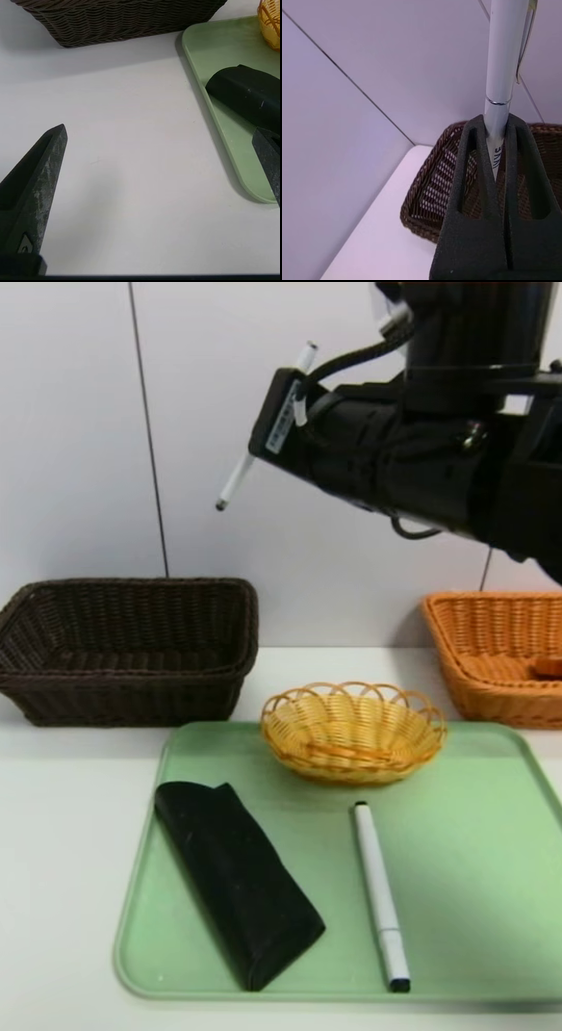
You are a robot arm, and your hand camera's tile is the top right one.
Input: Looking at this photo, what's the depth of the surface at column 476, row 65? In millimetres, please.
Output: 376 mm
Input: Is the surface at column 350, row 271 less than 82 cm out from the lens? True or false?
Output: True
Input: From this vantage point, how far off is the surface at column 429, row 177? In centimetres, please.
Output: 49.4 cm
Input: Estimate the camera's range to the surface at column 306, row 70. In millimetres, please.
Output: 586 mm
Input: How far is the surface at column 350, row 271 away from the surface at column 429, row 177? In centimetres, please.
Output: 26.8 cm
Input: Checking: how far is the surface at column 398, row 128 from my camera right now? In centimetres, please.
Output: 73.4 cm
